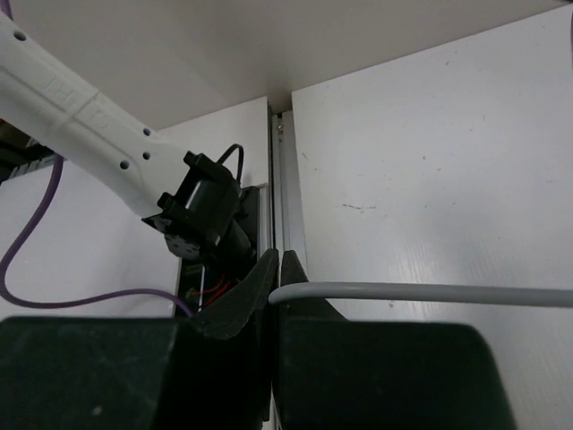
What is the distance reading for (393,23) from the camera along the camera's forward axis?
19.99 inches

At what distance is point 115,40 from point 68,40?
64mm

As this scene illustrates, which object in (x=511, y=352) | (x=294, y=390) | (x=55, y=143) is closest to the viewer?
(x=294, y=390)

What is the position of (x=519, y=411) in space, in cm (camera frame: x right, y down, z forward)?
(17.7, 15.6, 27.2)

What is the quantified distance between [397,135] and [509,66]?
0.594 feet

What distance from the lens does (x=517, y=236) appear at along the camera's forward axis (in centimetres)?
34.6

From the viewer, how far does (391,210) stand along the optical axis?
0.409m

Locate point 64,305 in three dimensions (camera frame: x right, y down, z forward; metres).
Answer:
(-0.311, 0.127, 0.472)

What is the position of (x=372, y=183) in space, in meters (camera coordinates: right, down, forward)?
(0.097, -0.036, 0.439)

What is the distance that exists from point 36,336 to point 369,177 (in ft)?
1.416

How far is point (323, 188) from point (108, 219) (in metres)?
0.351

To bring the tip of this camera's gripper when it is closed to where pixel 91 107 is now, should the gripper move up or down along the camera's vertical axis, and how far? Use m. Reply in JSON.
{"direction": "up", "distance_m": 0.100}

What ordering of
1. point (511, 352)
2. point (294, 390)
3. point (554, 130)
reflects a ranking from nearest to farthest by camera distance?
point (294, 390) → point (511, 352) → point (554, 130)

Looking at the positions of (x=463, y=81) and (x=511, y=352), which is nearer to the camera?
(x=511, y=352)

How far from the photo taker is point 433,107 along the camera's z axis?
1.558 feet

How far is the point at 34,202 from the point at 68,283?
243mm

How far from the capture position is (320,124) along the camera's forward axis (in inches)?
20.76

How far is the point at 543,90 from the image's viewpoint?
1.417 feet

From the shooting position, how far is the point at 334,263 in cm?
39.4

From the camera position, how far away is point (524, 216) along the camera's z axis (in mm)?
355

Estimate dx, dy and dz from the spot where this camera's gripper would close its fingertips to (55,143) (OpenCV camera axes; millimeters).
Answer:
(-176, -71, 115)

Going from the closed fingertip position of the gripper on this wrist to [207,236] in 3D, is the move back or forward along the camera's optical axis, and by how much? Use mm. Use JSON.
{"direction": "forward", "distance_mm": 174}

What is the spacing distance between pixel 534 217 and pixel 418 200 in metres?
0.114

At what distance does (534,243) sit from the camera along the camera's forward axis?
33.7 cm

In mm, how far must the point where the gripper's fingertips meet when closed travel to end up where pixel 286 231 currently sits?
299

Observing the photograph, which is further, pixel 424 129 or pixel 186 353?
pixel 424 129

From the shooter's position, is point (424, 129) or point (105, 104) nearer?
point (105, 104)
